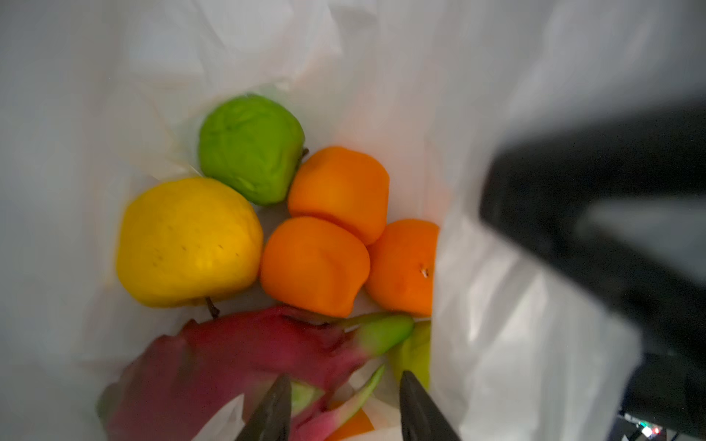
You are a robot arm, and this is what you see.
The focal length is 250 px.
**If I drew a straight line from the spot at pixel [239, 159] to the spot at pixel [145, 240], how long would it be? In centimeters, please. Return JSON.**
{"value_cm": 6.3}

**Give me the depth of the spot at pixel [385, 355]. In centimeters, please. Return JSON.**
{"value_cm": 18.3}

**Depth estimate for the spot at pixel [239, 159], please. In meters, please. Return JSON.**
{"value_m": 0.149}

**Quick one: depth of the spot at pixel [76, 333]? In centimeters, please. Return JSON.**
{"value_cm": 16.1}

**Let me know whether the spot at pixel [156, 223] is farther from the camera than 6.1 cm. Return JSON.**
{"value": true}

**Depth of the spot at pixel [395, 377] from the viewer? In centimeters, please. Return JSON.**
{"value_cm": 18.0}

